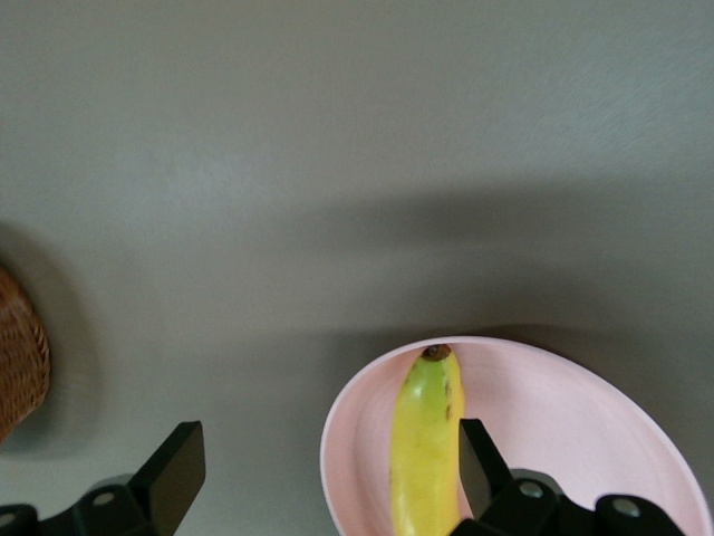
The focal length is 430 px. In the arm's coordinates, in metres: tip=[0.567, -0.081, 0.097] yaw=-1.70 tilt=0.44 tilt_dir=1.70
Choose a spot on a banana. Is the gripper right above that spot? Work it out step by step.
Banana: at (430, 399)
Where the gripper would land: (396, 351)
Error right in the image ≈ 0.022 m
Error up in the image ≈ -0.015 m
Image right, in the arm's axes = (cos(yaw), sin(yaw)) = (cos(-1.70), sin(-1.70)) = (-0.129, -0.992)
Image up, in the arm's axes = (-sin(yaw), cos(yaw)) = (0.992, -0.129)
Move = error right × image right + error up × image up = 0.022 × (-0.129, -0.992) + (-0.015) × (0.992, -0.129) = (-0.018, -0.020) m
Goal = tip + move = (0.567, -0.081) + (-0.018, -0.020) = (0.549, -0.101) m
Distance to move = √((-0.018)² + (-0.020)²) = 0.027 m
Lined up (within 0.02 m)? 0.027 ≥ 0.02, so no
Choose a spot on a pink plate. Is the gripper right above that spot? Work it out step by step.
Pink plate: at (556, 419)
Where the gripper would land: (396, 351)
Error right in the image ≈ 0.081 m
Error up in the image ≈ -0.034 m
Image right, in the arm's axes = (cos(yaw), sin(yaw)) = (cos(-1.70), sin(-1.70)) = (-0.129, -0.992)
Image up, in the arm's axes = (-sin(yaw), cos(yaw)) = (0.992, -0.129)
Move = error right × image right + error up × image up = 0.081 × (-0.129, -0.992) + (-0.034) × (0.992, -0.129) = (-0.044, -0.076) m
Goal = tip + move = (0.567, -0.081) + (-0.044, -0.076) = (0.523, -0.157) m
Distance to move = √((-0.044)² + (-0.076)²) = 0.088 m
Lined up (within 0.02 m)? 0.088 ≥ 0.02, so no
